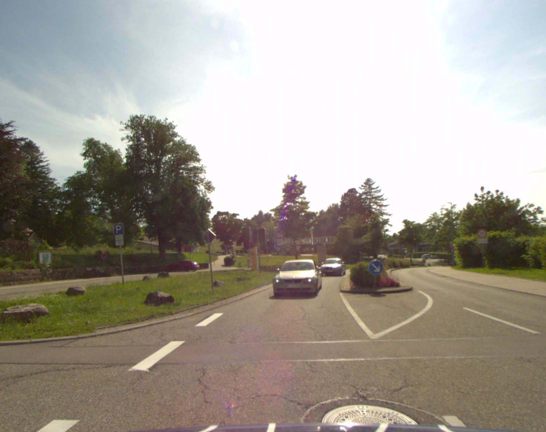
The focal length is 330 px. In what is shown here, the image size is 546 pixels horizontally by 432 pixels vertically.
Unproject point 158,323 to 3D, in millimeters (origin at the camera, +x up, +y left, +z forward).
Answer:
(-2755, 2938, 8223)

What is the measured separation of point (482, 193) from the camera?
120ft

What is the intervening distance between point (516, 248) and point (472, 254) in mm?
4628

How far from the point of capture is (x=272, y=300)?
12.6 m

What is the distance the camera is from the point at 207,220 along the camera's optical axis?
49.9 m

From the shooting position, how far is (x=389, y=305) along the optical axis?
10215 millimetres

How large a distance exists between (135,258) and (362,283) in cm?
3547

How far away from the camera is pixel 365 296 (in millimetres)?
12450

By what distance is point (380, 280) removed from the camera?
44.3 feet

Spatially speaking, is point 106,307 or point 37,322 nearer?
point 37,322

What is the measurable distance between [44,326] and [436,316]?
9.40m

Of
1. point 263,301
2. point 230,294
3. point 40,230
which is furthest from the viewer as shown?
point 40,230

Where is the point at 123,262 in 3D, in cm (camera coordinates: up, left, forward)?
(-549, 1733, 3790)

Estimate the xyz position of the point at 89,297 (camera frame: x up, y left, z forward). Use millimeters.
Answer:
(-2871, 6417, 11323)

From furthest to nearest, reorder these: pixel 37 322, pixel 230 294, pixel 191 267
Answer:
pixel 191 267, pixel 230 294, pixel 37 322

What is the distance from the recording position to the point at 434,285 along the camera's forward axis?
16250 millimetres

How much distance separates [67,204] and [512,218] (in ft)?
229

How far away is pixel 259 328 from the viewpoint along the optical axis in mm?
7415

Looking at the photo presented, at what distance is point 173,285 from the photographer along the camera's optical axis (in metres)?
15.2

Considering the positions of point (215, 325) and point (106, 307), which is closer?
point (215, 325)

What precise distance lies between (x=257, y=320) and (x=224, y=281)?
9674 millimetres

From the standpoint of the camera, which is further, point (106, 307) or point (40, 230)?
point (40, 230)

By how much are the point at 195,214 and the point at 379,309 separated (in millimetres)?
40132
